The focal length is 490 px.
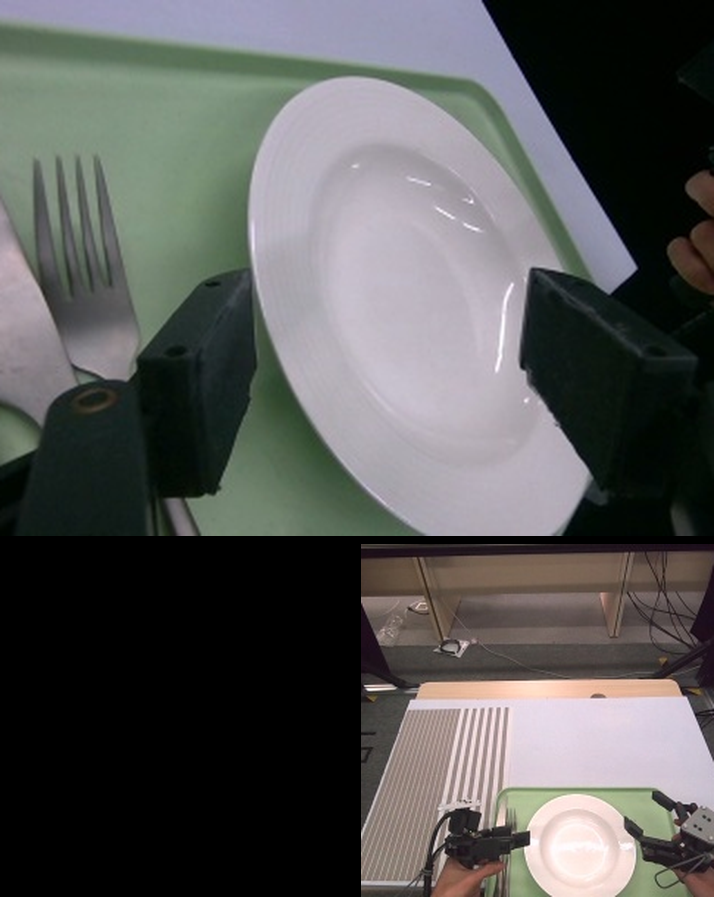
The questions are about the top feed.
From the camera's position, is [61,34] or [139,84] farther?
[139,84]

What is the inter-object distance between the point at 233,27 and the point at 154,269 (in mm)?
149

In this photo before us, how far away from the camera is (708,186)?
281 millimetres

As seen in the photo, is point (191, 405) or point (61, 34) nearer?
point (191, 405)

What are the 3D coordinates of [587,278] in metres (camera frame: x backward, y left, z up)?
(-0.376, -0.178, -0.008)

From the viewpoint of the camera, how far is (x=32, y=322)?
134 millimetres

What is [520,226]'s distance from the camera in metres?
0.290

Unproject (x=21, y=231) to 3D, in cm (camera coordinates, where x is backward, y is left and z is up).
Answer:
(-14.4, 10.2, 1.1)

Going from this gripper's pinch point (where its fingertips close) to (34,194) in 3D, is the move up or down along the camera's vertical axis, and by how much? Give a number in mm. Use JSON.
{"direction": "up", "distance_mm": 29}

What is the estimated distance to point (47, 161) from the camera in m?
0.157

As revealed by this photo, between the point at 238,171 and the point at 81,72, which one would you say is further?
the point at 238,171

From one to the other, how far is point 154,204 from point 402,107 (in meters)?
0.136

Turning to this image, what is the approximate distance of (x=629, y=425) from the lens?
72 mm

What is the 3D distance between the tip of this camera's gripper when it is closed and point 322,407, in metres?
0.054

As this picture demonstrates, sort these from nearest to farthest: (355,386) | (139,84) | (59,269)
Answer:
(59,269)
(355,386)
(139,84)

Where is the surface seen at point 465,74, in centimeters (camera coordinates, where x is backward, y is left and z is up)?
(-41.9, -9.3, 16.7)

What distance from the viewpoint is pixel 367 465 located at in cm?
15.1

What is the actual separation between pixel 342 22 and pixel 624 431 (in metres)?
0.314

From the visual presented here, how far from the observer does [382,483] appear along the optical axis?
0.152 meters

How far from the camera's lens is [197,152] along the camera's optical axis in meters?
0.197

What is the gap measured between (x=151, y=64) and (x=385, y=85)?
11.0 cm

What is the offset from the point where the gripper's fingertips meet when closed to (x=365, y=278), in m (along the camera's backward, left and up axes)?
(-0.117, 0.004, 0.003)

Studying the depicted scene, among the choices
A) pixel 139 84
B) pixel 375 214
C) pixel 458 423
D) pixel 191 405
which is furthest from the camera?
pixel 375 214

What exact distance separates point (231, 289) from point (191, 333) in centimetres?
1.7

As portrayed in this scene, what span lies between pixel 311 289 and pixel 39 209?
3.41 inches

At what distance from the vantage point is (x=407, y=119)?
0.825 feet

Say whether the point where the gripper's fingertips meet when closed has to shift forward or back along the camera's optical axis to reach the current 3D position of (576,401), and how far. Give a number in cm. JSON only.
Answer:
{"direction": "back", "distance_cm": 2.9}
